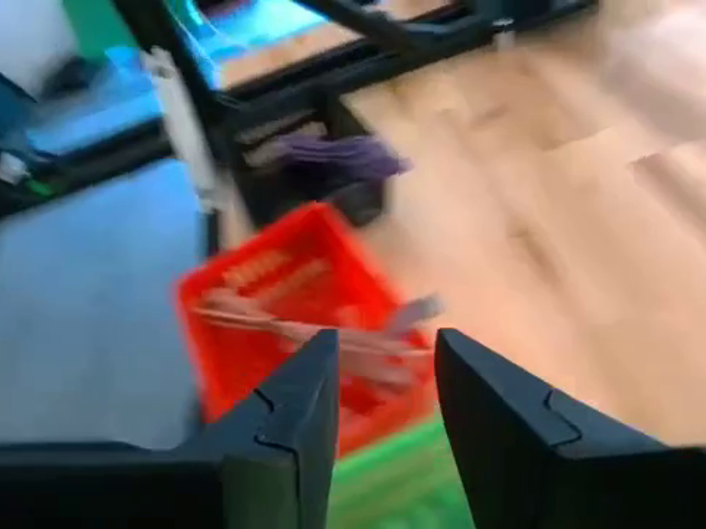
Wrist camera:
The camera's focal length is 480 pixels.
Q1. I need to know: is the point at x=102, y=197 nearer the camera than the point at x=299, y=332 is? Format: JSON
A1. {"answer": false}

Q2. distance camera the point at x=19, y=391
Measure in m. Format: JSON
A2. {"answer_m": 1.51}

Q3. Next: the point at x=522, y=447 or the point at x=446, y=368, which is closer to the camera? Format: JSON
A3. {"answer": "point at x=522, y=447"}

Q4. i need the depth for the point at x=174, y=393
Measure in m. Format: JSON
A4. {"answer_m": 1.34}

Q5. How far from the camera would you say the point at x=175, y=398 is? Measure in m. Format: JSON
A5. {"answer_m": 1.33}

